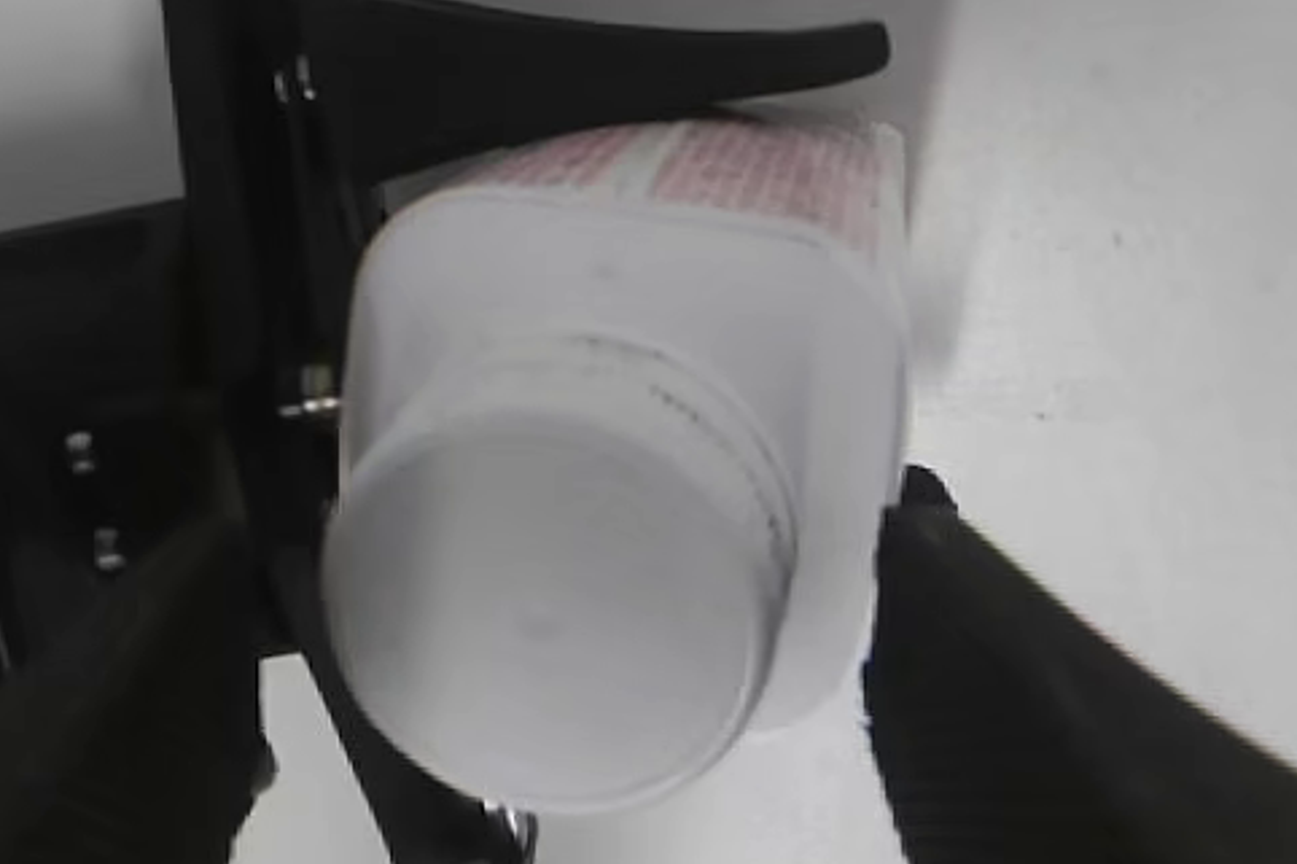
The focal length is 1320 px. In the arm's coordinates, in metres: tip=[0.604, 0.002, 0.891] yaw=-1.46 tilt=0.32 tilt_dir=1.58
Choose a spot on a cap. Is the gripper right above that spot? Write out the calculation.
Cap: pixel (561, 601)
Where the gripper would land: (566, 611)
Offset right in the picture ≈ 0.003 m
Offset up in the picture ≈ 0.010 m
Picture right, in the arm's axes = (cos(yaw), sin(yaw)) = (cos(-1.46), sin(-1.46)) = (0.111, -0.994)
Picture up, in the arm's axes = (-sin(yaw), cos(yaw)) = (0.994, 0.111)
Move = offset right × picture right + offset up × picture up = 0.003 × (0.111, -0.994) + 0.010 × (0.994, 0.111) = (0.010, -0.002) m
Goal = tip + move = (0.604, 0.002) + (0.010, -0.002) = (0.614, 0.000) m
Length of the move = √(0.010² + (-0.002)²) = 0.010 m
Lined up (within 0.02 m)? 0.010 < 0.02, so yes
